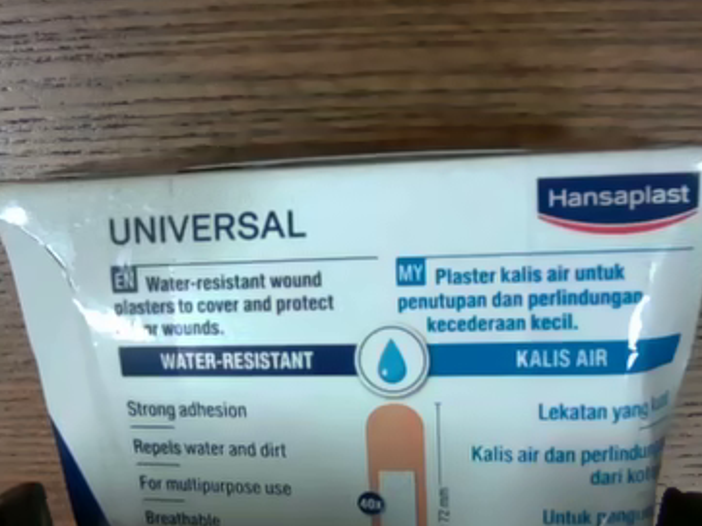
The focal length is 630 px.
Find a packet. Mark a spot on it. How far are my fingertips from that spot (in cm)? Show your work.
Where the fingertips would meet: pixel (369, 518), depth ~ 9.5 cm
Packet: pixel (361, 344), depth ~ 6.9 cm
Forward = object depth - fingertip depth = 6.9 - 9.5 = -2.6 cm
Right of the fingertips ~ -0.1 cm
Down from the fingertips ~ -2.9 cm
Total distance = sqrt(forward**2 + right**2 + down**2) = sqrt((-2.6)**2 + (-0.1)**2 + (-2.9)**2) = 3.9 cm
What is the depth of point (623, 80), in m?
0.101
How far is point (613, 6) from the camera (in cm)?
9.8
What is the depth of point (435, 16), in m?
0.100
